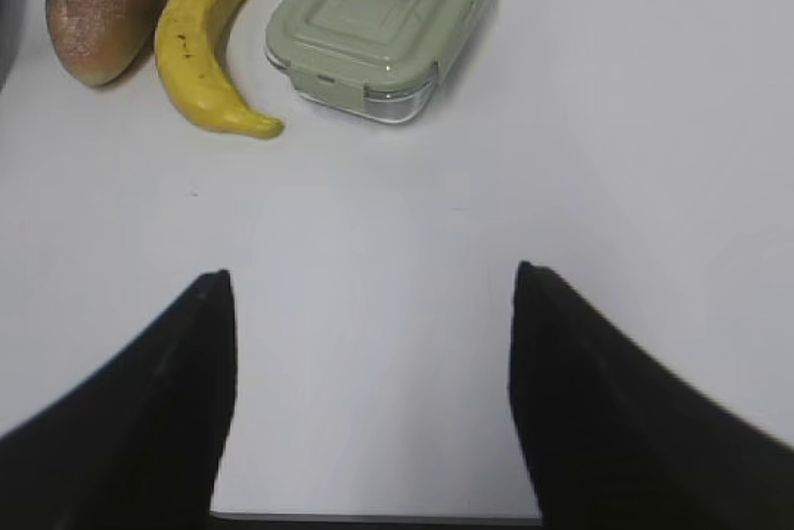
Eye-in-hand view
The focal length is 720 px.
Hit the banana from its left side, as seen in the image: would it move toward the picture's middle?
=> yes
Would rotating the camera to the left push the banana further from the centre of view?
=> no
